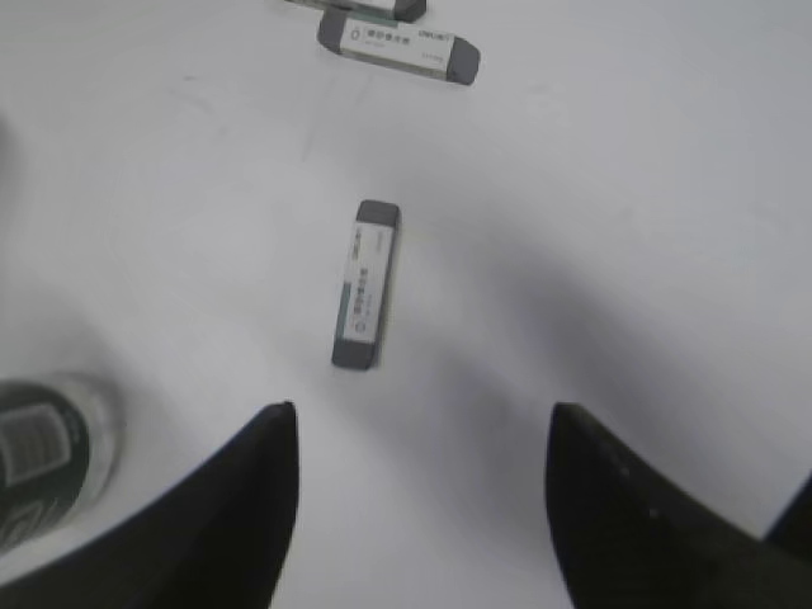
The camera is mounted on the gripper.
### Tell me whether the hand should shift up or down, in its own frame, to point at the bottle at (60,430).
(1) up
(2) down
2

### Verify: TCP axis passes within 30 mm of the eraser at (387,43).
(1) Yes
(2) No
2

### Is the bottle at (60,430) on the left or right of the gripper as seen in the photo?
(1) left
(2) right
1

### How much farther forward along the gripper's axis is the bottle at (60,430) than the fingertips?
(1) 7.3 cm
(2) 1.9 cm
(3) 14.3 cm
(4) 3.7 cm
1

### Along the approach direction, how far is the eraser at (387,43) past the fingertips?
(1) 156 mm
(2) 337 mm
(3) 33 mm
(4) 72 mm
1

